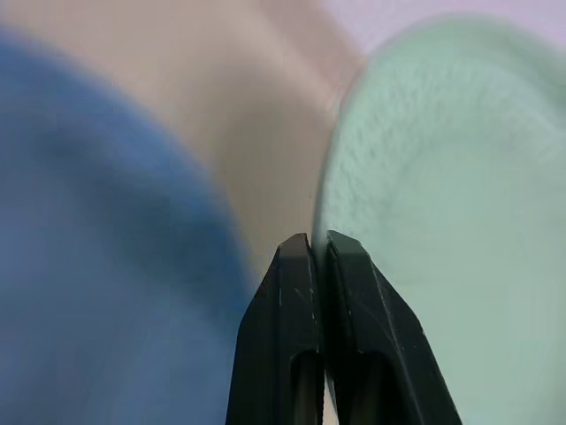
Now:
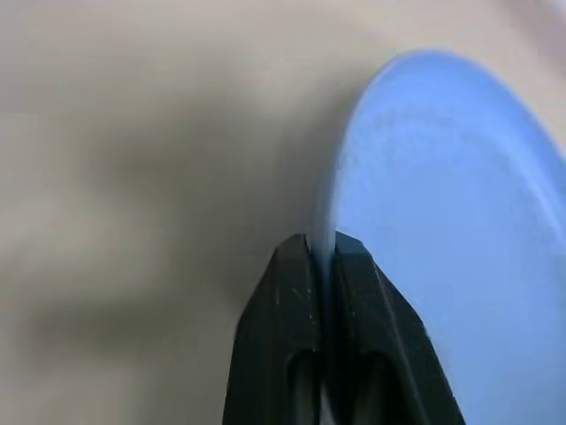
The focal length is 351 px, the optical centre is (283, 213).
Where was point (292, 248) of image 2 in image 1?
on the gripper
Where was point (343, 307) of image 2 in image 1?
on the gripper
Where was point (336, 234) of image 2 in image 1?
moved
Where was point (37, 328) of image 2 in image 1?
out of view
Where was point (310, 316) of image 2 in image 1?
on the gripper
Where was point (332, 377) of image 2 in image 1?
on the gripper
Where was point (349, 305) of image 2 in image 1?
on the gripper
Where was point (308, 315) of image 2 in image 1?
on the gripper
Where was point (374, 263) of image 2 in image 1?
on the gripper
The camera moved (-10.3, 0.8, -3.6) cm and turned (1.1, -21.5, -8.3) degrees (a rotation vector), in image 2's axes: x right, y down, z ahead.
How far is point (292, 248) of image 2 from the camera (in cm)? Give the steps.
Same point in image 1: it moves with the camera, so can't triangulate
Estimated depth ~ 7.9 cm
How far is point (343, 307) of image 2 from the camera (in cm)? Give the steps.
Same point in image 1: it moves with the camera, so can't triangulate
Estimated depth ~ 6.8 cm
